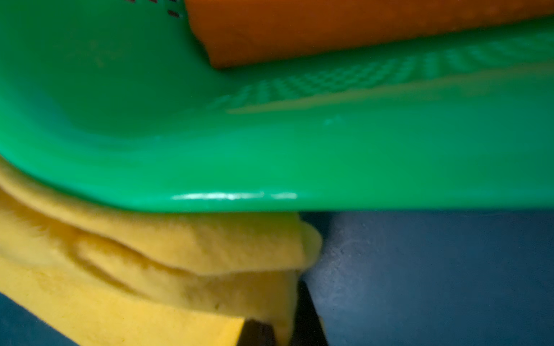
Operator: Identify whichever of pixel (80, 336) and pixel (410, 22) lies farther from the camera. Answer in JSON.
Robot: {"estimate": "pixel (80, 336)"}
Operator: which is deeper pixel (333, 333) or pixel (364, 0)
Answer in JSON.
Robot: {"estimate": "pixel (333, 333)"}
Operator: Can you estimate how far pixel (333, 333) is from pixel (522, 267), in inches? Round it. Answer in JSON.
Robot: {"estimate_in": 4}
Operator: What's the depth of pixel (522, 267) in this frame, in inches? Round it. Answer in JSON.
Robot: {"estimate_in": 5}
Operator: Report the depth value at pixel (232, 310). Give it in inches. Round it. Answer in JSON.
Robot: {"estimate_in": 3}
